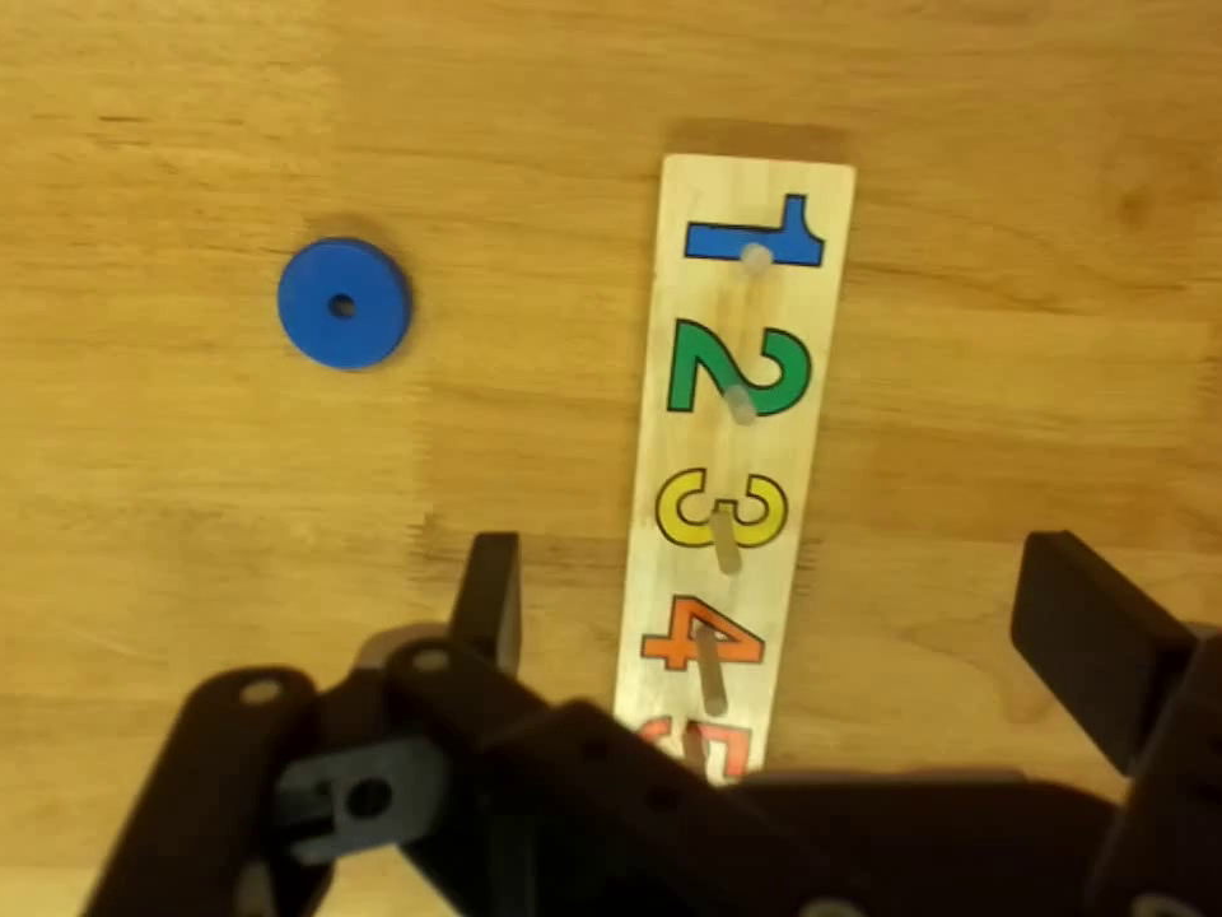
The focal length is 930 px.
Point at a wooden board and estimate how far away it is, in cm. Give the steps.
Position in the image: (744, 307)
Endpoints: (637, 458), (810, 475)
Apparent size = √((810 − 637)² + (475 − 458)²) = 174 px
Actual size ≈ 5.5 cm
Depth = focal length × actual size ÷ apparent size = 930 × 5.5 ÷ 174 = 29.4 cm
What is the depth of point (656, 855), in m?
0.077
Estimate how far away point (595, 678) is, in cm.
32.5
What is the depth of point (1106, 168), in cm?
26.7
